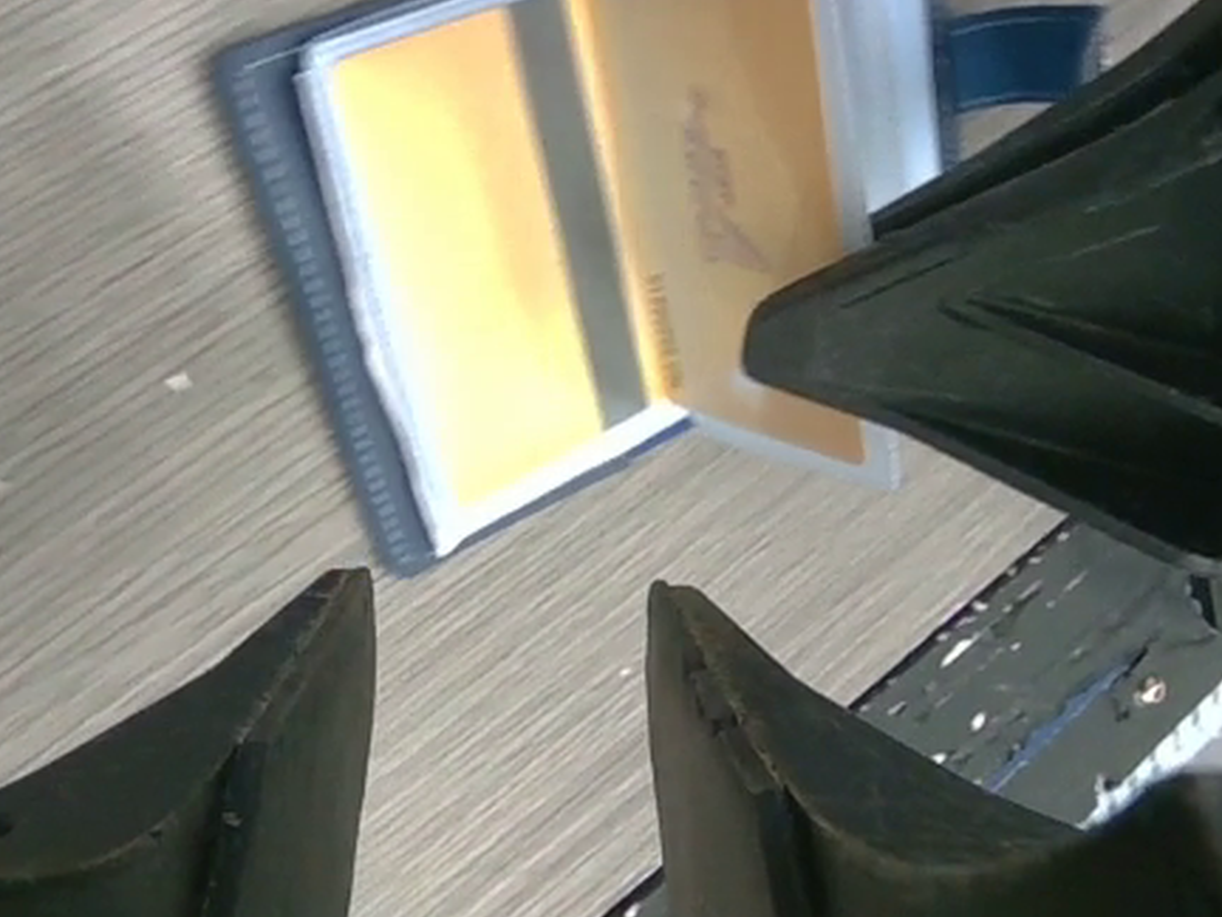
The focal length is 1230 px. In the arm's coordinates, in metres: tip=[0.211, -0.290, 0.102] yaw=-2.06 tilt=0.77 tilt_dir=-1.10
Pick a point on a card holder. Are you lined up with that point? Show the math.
Card holder: pixel (323, 261)
Spot straight below the gripper: (269, 438)
Offset right in the image ≈ 0.010 m
Offset up in the image ≈ 0.032 m
Image right, in the arm's axes = (cos(yaw), sin(yaw)) = (cos(-2.06), sin(-2.06)) = (-0.470, -0.883)
Image up, in the arm's axes = (-sin(yaw), cos(yaw)) = (0.883, -0.470)
Move = offset right × image right + offset up × image up = 0.010 × (-0.470, -0.883) + 0.032 × (0.883, -0.470) = (0.024, -0.024) m
New position = tip + move = (0.211, -0.290) + (0.024, -0.024) = (0.235, -0.314) m
Distance to move = √(0.024² + (-0.024)²) = 0.034 m
Lined up (within 0.02 m)? 0.034 ≥ 0.02, so no
